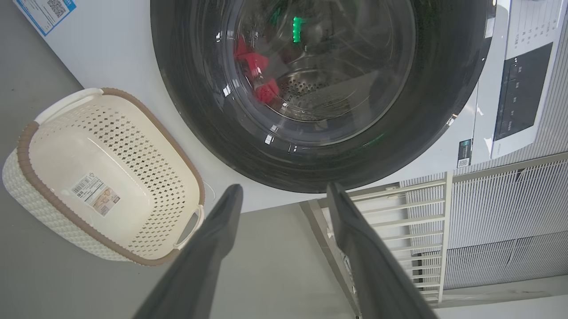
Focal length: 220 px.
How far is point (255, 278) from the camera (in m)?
0.976
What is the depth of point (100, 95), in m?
0.344
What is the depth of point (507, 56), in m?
0.323
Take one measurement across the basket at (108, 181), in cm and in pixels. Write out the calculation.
True size ~ 24.5 cm
Opposite edges: (61, 236), (160, 123)
Size in the image = sqrt((160 - 61)**2 + (236 - 123)**2) = 150 px
